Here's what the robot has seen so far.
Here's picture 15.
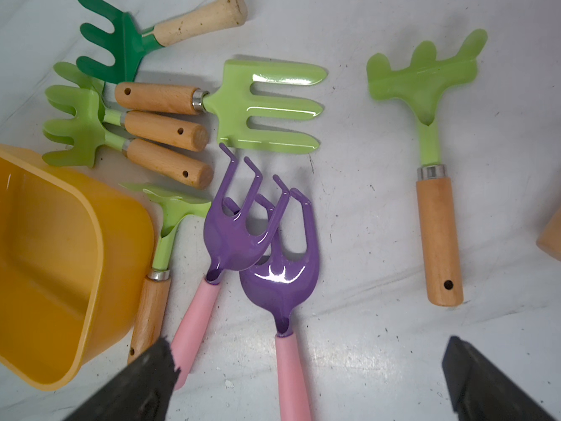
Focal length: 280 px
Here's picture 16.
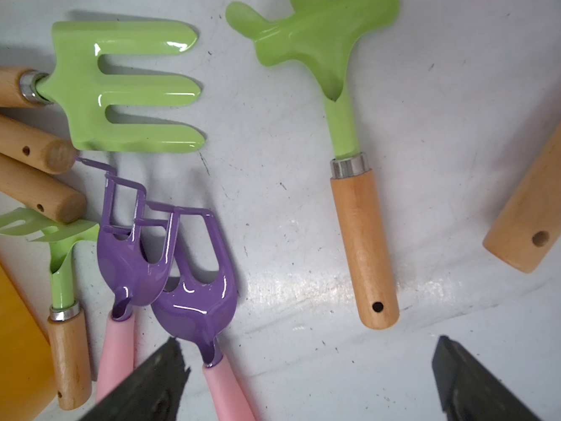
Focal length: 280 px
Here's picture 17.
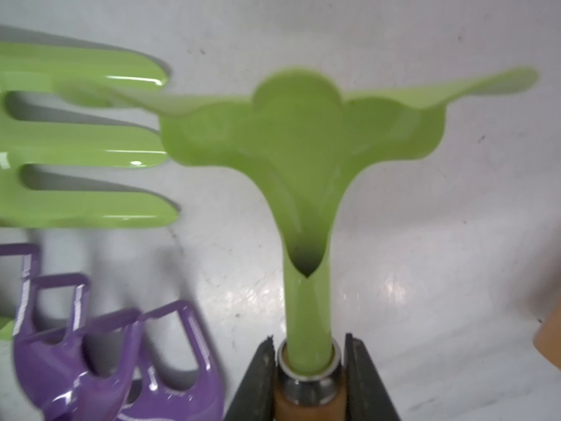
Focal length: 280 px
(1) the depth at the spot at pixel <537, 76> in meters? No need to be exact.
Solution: approximately 0.09 m
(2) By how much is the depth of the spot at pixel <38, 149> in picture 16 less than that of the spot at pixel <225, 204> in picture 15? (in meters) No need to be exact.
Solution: 0.07 m
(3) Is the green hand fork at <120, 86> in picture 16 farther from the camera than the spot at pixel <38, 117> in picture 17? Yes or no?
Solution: yes
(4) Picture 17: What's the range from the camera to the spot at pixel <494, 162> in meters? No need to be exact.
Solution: approximately 0.10 m
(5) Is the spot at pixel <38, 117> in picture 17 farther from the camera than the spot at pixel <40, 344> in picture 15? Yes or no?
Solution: no
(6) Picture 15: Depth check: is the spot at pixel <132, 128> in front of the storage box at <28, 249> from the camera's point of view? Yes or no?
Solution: yes
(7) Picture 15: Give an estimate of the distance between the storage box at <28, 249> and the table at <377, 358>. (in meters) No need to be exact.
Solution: approximately 0.40 m
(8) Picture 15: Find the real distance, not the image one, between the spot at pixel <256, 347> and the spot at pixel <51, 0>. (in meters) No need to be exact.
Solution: approximately 0.41 m
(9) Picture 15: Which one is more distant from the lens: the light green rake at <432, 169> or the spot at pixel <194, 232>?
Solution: the spot at pixel <194, 232>
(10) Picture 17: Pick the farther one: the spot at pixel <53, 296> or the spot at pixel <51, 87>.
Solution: the spot at pixel <53, 296>
